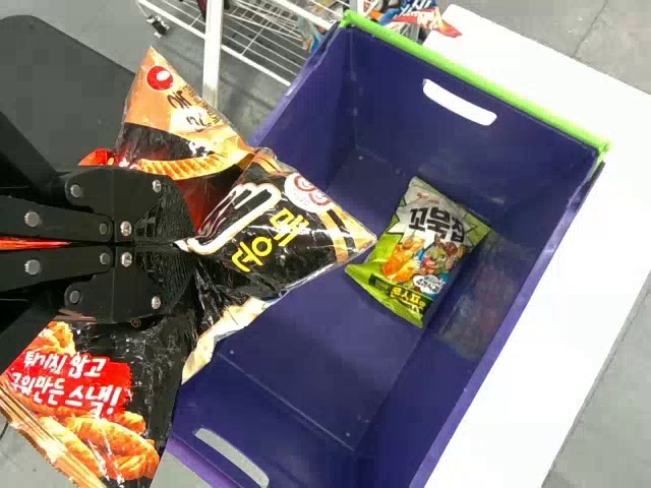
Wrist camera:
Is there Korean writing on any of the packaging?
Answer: Yes, there is.
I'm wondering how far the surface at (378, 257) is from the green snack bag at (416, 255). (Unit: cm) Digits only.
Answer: 3.7
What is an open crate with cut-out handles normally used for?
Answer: It is used for storing and carrying things.
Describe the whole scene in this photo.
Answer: A black gripper is holding a crinkled black and orange snack bag with Korean writing over the edge of a dark blue-purple crate. Inside the crate lies a green snack bag, and the crate rests on a white surface. A white wire rack and a grey floor can be seen in the background.
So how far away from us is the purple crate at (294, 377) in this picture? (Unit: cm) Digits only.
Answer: 39.9
